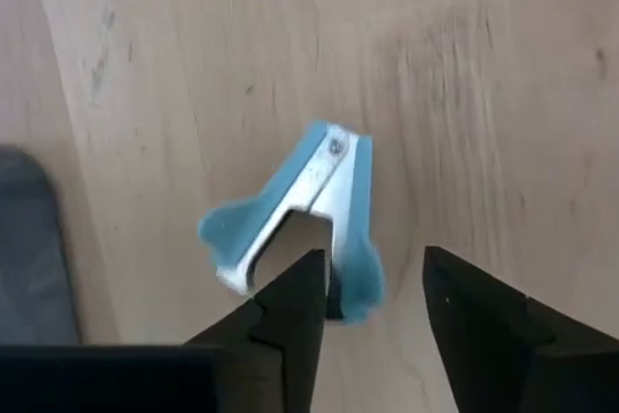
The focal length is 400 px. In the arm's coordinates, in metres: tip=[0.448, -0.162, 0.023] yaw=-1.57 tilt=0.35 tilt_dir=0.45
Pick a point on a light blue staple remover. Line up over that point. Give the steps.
Light blue staple remover: pixel (318, 186)
Going straight down, the gripper lands at: (373, 262)
Gap right in the picture ≈ -0.016 m
Gap up in the picture ≈ 0.021 m
Picture right, in the arm's axes = (cos(yaw), sin(yaw)) = (cos(-1.57), sin(-1.57)) = (0.001, -1.000)
Picture up, in the arm's axes = (-sin(yaw), cos(yaw)) = (1.000, 0.001)
Move = gap right × picture right + gap up × picture up = -0.016 × (0.001, -1.000) + 0.021 × (1.000, 0.001) = (0.021, 0.016) m
Goal = tip + move = (0.448, -0.162) + (0.021, 0.016) = (0.469, -0.146) m
Distance to move = √(0.021² + 0.016²) = 0.026 m
Lined up already (within 0.02 m)? 0.026 ≥ 0.02, so no
